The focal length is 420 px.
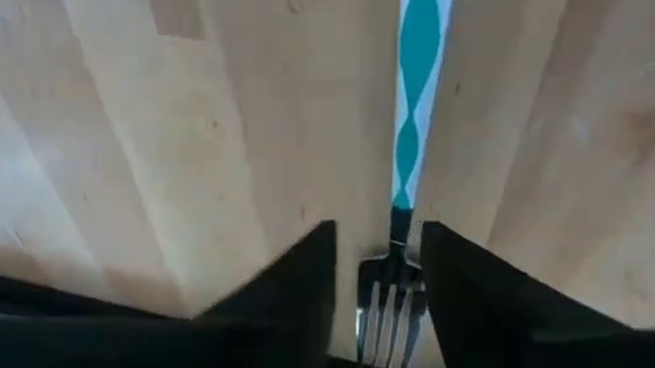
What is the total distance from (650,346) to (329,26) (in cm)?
9.2

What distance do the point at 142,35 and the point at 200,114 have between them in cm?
2.8

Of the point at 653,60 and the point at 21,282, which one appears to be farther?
the point at 21,282

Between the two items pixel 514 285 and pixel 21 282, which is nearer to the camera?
pixel 514 285

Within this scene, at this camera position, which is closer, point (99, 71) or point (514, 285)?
point (514, 285)

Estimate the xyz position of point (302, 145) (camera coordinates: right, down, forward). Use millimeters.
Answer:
(-8, -12, 134)

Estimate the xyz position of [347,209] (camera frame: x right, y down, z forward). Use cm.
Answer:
(0.7, 0.9, 14.8)

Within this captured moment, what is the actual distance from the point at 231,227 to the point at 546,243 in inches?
4.53

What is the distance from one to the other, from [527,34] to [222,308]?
0.287 ft

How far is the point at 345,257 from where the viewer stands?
6.52 inches

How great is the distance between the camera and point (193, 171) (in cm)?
15.5

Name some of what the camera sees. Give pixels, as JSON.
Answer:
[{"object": "patterned handle", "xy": [422, 48]}]

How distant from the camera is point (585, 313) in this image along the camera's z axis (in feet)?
0.199

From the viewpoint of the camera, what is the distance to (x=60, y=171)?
0.176m

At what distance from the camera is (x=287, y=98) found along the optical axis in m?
0.124

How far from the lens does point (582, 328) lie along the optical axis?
56 mm

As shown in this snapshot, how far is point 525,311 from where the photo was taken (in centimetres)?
6.1

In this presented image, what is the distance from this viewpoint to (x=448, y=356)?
84 mm
